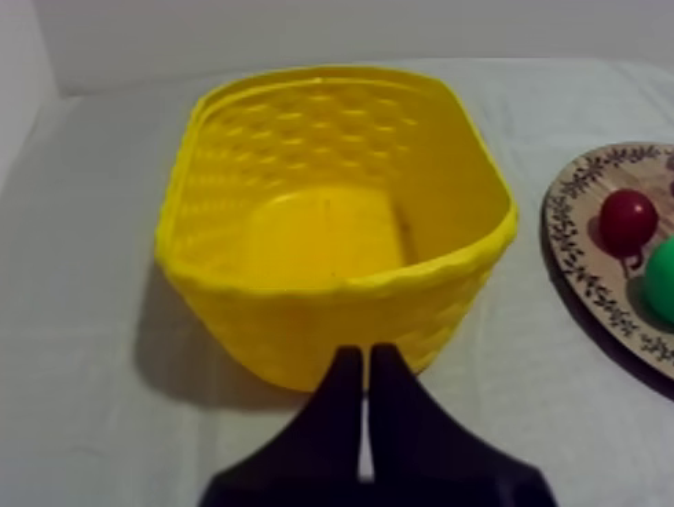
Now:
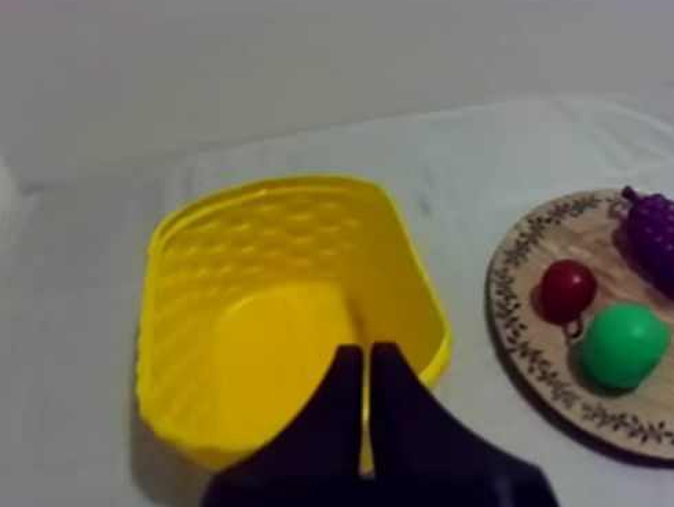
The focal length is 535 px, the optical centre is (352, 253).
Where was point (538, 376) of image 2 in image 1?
[595, 301]
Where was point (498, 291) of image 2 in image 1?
[555, 216]
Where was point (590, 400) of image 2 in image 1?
[650, 332]
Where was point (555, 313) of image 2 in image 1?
[613, 245]
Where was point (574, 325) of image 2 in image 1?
[633, 258]
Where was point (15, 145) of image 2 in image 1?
[62, 45]
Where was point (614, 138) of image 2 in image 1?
[672, 105]
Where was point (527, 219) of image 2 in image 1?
[585, 157]
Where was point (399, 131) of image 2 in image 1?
[457, 70]
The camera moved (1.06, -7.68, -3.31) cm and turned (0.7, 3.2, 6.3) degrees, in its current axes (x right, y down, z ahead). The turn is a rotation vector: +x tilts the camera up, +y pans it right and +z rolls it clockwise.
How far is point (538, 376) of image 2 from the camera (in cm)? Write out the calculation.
In image 1: (595, 301)
Lens distortion: too large to triangulate
Estimated depth ≈ 39.6 cm
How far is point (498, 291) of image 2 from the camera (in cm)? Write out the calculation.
In image 1: (555, 216)
Lens distortion: too large to triangulate
Estimated depth ≈ 46.4 cm
